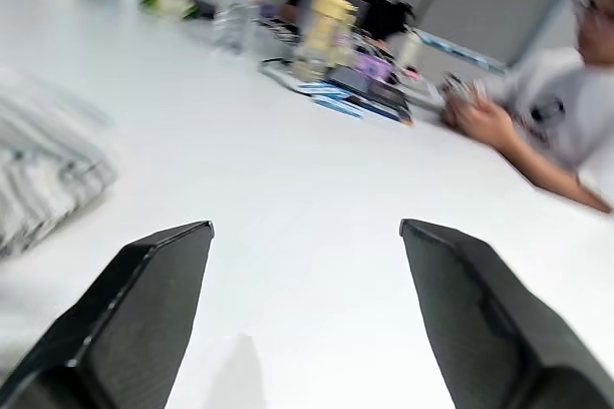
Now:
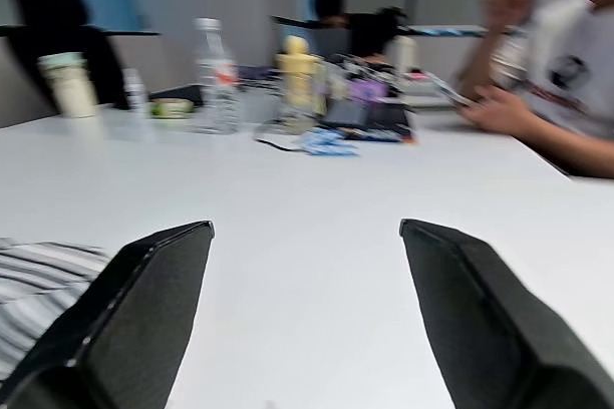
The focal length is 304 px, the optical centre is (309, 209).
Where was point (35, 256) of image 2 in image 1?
out of view
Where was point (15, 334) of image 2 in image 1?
out of view
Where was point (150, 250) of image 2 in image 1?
on the gripper
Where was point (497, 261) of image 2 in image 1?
on the gripper
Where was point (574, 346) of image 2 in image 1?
on the gripper
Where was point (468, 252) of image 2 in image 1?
on the gripper
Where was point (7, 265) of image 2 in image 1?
out of view
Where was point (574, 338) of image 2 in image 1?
on the gripper
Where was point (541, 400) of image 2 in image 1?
on the gripper
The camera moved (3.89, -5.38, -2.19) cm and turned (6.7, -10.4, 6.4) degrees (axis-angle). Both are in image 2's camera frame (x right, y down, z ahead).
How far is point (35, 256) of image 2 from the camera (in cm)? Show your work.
Match in image 1: out of view, so can't triangulate
Depth by eye ≈ 28.8 cm
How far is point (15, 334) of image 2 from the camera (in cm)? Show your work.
Match in image 1: out of view, so can't triangulate
Depth by eye ≈ 21.6 cm
